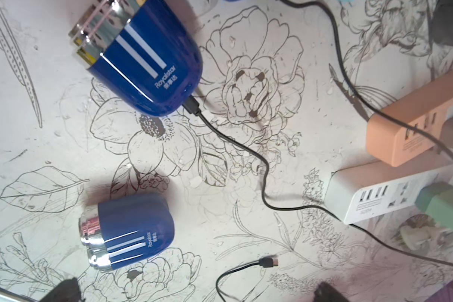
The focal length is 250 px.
### In the real world, how wide is the blue electric shaver near (127, 234), in cm? Just the number.
6.6

